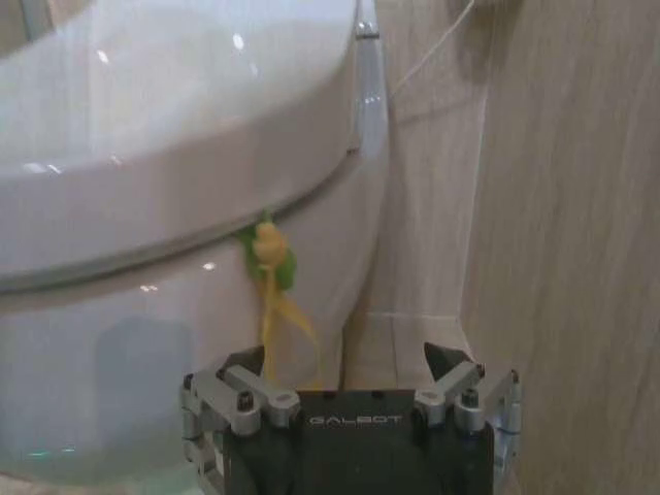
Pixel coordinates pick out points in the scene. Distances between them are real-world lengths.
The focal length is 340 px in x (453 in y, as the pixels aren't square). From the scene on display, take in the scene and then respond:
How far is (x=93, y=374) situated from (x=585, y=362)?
48.0cm

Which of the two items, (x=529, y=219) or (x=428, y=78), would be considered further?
(x=428, y=78)

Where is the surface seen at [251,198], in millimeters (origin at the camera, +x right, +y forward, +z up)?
(-56, 225, 27)

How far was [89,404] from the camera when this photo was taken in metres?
0.20

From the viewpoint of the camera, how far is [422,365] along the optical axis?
29.02 inches

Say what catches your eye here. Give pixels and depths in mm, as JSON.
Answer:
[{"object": "toilet bowl", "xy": [155, 372], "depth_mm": 212}]

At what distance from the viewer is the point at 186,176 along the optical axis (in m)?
0.19

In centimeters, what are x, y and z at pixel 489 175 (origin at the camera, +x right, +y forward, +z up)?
(32.7, 70.6, 12.1)

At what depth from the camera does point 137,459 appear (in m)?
0.23

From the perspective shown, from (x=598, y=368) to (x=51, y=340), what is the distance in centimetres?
49.0

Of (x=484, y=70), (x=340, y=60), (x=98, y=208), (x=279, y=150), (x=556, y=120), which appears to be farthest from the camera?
(x=484, y=70)

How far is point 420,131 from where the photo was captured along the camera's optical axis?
2.564 ft

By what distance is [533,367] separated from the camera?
19.53 inches

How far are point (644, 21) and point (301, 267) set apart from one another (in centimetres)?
38.4

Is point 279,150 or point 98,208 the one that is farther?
point 279,150

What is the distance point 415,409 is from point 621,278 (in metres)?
0.34

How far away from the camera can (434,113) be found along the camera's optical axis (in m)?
0.77

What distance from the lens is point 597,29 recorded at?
0.40m
